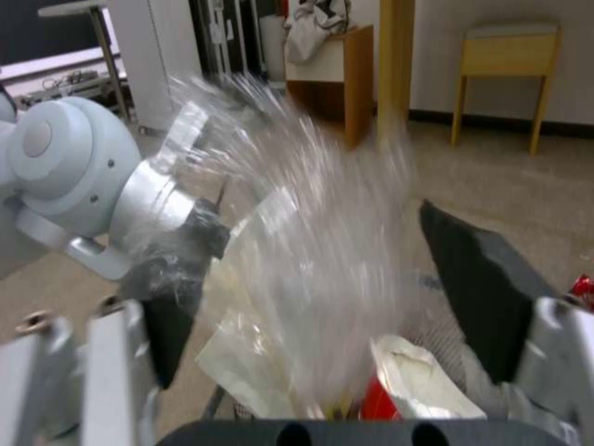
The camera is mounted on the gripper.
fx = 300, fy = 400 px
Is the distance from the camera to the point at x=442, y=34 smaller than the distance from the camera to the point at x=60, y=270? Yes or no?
no

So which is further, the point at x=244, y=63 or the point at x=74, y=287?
the point at x=244, y=63

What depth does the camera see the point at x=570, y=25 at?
4.4 ft

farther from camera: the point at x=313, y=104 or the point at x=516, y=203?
the point at x=313, y=104

